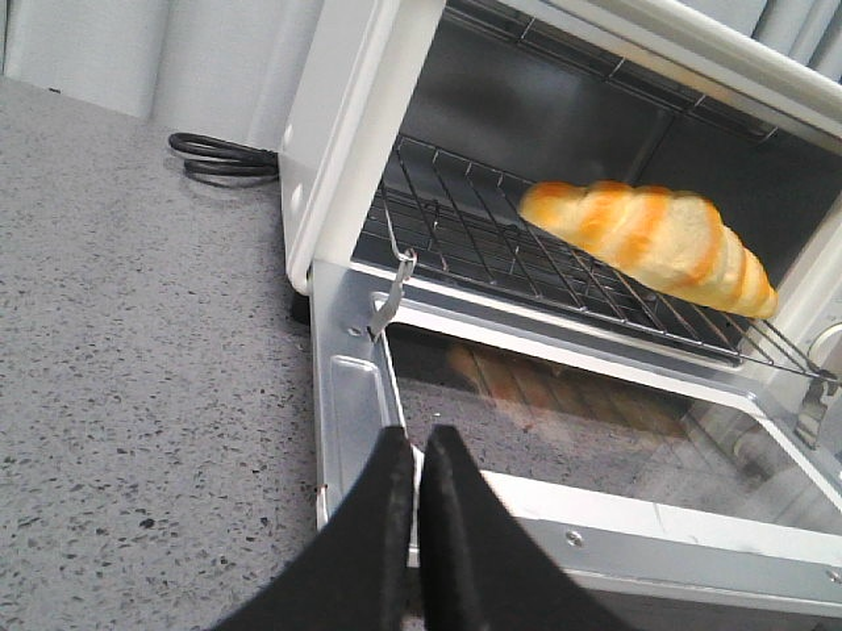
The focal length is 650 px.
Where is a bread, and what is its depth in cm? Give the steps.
Pixel: (665, 237)
Endpoints: (526, 194), (764, 270)
Apparent size = sqrt((764 - 526)^2 + (270 - 194)^2) = 250 px
Actual size ≈ 13.7 cm
Distance from the camera = focal length * actual size / apparent size = 650 * 13.7 / 250 = 35.6 cm
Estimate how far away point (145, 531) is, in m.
0.195
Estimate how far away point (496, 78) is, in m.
0.531
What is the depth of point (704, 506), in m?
0.316
